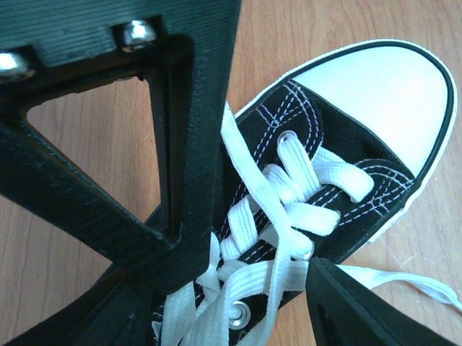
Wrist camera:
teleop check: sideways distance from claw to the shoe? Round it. right by 0.04 m
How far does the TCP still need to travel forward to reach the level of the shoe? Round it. about 0.04 m
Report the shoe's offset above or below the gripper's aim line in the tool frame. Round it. up by 0.03 m
